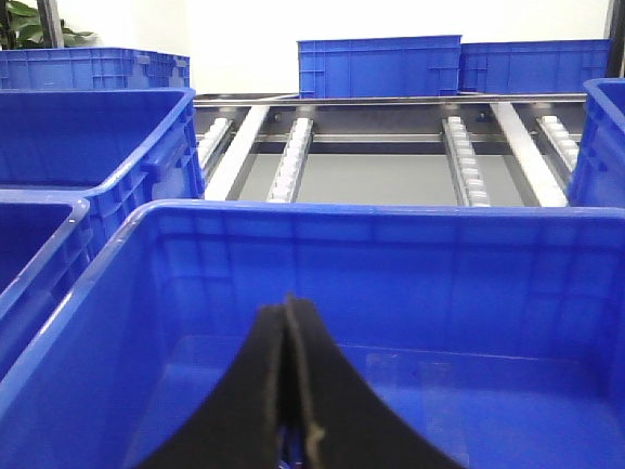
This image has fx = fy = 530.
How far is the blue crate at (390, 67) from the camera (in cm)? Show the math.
True size ≈ 41.2 cm
Edges: (301, 68), (459, 65)
Size in the image = √((459 - 301)² + (68 - 65)²) = 158 px
Depth = focal length · true size / size in the image = 530 · 41.2 / 158 = 138.2 cm
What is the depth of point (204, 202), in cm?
48.8
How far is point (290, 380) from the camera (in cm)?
9.2
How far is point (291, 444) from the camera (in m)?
0.097
